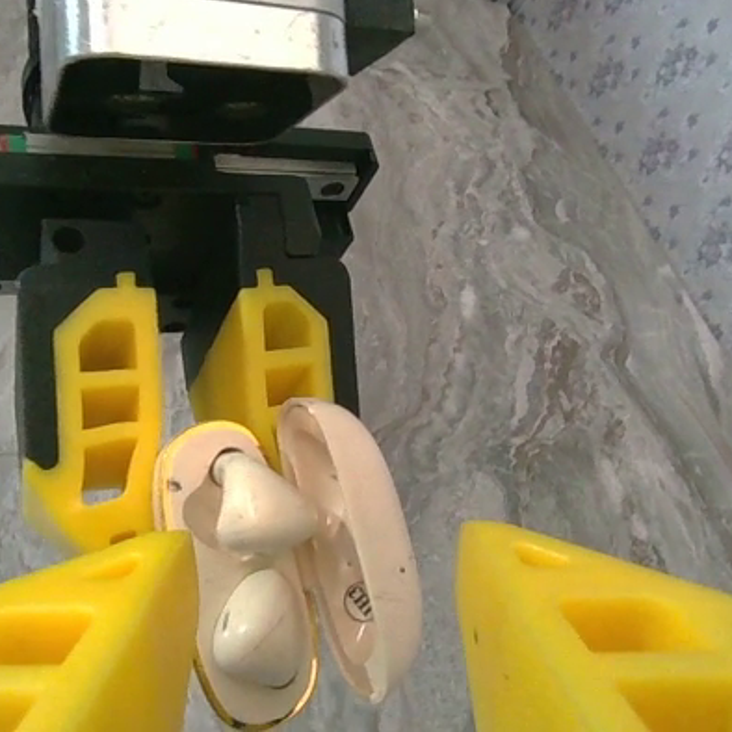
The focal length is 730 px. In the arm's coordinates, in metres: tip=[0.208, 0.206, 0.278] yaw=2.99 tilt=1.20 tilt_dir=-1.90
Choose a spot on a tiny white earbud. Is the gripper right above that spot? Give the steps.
Tiny white earbud: pixel (257, 647)
Spot straight below the gripper: (233, 635)
Error right in the picture ≈ 0.005 m
Error up in the picture ≈ -0.001 m
Picture right, in the arm's axes = (cos(yaw), sin(yaw)) = (cos(2.99), sin(2.99)) = (-0.989, 0.151)
Picture up, in the arm's axes = (-sin(yaw), cos(yaw)) = (-0.151, -0.989)
Move = error right × picture right + error up × picture up = 0.005 × (-0.989, 0.151) + (-0.001) × (-0.151, -0.989) = (-0.005, 0.002) m
New position = tip + move = (0.208, 0.206) + (-0.005, 0.002) = (0.203, 0.208) m
Distance to move = √((-0.005)² + 0.002²) = 0.005 m
Lined up (within 0.02 m)? 0.005 < 0.02, so yes
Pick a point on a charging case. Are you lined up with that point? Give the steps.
Charging case: pixel (352, 575)
Spot straight below the gripper: (233, 635)
Error right in the picture ≈ 0.017 m
Error up in the picture ≈ 0.009 m
Picture right, in the arm's axes = (cos(yaw), sin(yaw)) = (cos(2.99), sin(2.99)) = (-0.989, 0.151)
Picture up, in the arm's axes = (-sin(yaw), cos(yaw)) = (-0.151, -0.989)
Move = error right × picture right + error up × picture up = 0.017 × (-0.989, 0.151) + 0.009 × (-0.151, -0.989) = (-0.018, -0.006) m
New position = tip + move = (0.208, 0.206) + (-0.018, -0.006) = (0.190, 0.200) m
Distance to move = √((-0.018)² + (-0.006)²) = 0.019 m
Lined up (within 0.02 m)? 0.019 < 0.02, so yes
